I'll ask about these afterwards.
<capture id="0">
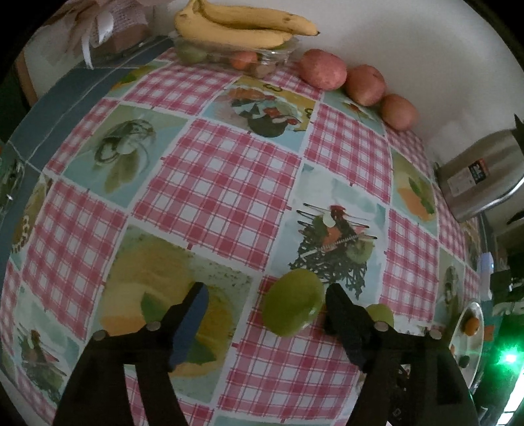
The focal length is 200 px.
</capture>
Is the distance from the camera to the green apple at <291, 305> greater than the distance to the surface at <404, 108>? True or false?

false

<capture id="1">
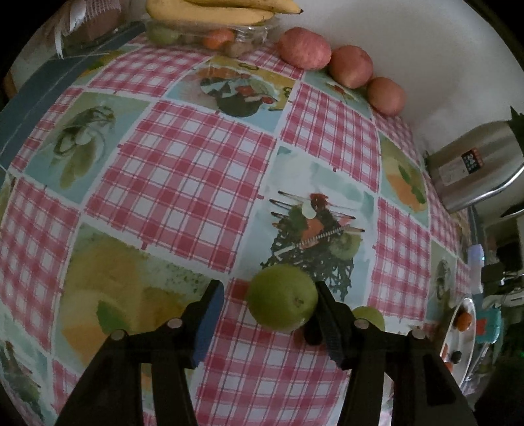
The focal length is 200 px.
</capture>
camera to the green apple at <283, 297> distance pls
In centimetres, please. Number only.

9.6

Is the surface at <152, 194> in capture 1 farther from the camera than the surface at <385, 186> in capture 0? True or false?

false

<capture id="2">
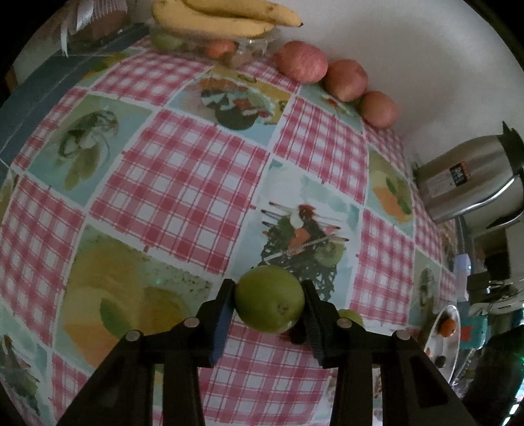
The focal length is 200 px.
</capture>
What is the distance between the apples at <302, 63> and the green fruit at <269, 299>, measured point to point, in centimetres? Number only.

29.9

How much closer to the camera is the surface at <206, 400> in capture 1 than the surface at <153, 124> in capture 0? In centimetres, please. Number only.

9.5

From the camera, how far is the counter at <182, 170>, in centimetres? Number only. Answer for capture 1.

14.4

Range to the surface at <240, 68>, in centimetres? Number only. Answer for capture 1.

20.5

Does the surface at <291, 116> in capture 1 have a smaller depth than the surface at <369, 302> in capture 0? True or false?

false

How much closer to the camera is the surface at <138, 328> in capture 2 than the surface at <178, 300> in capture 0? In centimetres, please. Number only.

2.6

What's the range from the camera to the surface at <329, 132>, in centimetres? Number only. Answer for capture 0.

23.6

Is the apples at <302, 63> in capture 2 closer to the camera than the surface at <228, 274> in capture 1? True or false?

false

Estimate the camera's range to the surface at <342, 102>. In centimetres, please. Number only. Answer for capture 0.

28.3

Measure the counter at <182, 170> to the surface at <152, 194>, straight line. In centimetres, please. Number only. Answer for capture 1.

2.9

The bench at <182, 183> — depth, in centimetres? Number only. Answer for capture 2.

15.6

